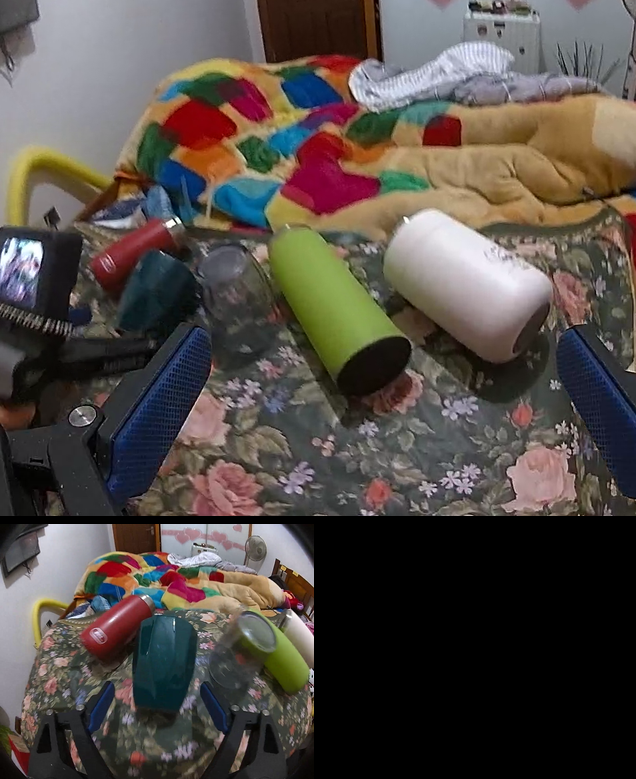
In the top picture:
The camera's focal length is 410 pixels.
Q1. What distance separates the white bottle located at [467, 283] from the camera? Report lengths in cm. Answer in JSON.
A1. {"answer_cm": 29.1}

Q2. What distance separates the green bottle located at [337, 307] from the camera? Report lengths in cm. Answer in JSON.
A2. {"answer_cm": 32.0}

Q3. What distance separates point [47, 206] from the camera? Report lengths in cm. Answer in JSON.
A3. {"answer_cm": 131.3}

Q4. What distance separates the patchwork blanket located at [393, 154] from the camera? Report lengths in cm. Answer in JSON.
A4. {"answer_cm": 76.0}

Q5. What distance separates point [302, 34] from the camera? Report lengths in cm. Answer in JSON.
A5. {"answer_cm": 260.3}

